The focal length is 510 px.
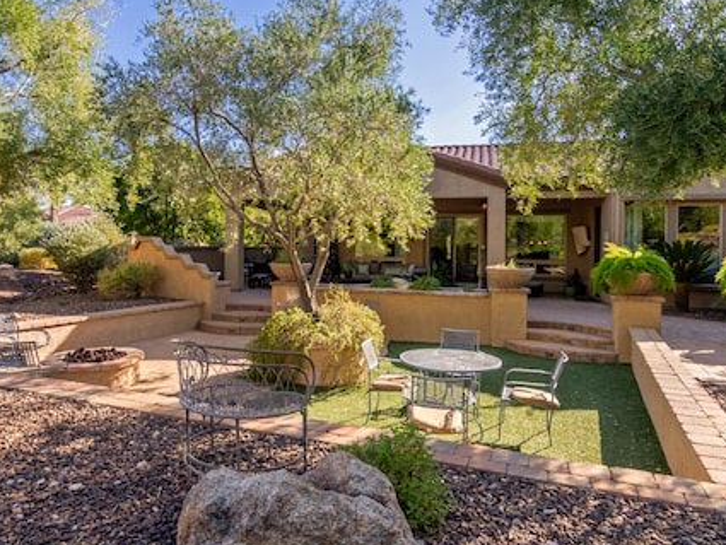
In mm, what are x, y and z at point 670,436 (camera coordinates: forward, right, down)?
(5114, 2912, 1549)

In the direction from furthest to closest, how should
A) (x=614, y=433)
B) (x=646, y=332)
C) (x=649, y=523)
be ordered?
(x=646, y=332), (x=614, y=433), (x=649, y=523)

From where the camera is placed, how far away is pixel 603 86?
5487 millimetres

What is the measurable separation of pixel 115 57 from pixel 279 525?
6.94 meters

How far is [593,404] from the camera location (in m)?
7.16

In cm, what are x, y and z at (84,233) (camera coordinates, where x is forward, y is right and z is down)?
(1332, -742, -106)

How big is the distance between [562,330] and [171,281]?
9193mm

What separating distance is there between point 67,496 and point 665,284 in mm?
9541

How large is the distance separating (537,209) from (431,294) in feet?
23.0

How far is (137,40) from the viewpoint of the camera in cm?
693

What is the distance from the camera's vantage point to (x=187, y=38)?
6.64 metres

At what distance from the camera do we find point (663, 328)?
1064 cm

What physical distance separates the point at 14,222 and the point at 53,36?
992cm

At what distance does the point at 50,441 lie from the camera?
4161 millimetres

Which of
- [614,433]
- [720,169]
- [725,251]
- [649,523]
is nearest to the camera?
[649,523]

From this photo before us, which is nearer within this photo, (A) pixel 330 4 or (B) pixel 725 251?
(A) pixel 330 4

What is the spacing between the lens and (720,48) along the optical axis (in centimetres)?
448

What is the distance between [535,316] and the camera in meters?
11.6

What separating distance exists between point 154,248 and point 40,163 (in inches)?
146

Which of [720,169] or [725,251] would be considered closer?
[720,169]

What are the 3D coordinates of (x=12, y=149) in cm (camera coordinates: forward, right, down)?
(954, -677, -238)

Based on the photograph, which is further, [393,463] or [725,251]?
[725,251]

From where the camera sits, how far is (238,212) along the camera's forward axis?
7807mm
